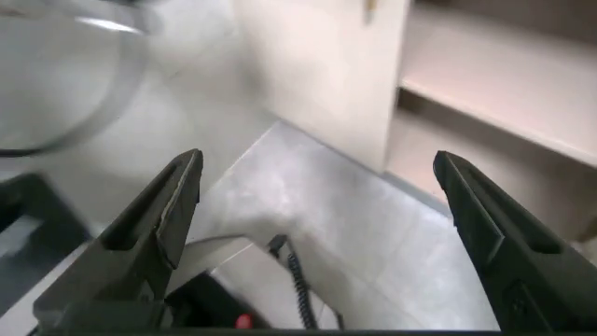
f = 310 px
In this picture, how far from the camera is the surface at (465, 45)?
Roughly 57.4 cm

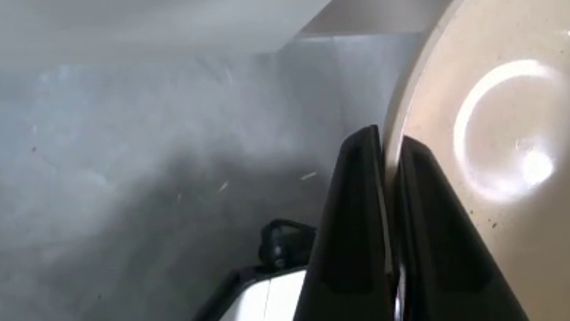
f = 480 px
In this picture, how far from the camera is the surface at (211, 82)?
Roughly 73.5 cm

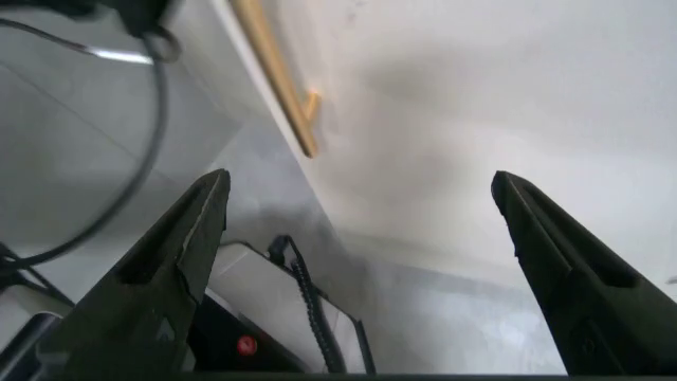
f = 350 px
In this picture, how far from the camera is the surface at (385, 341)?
Roughly 72.8 cm

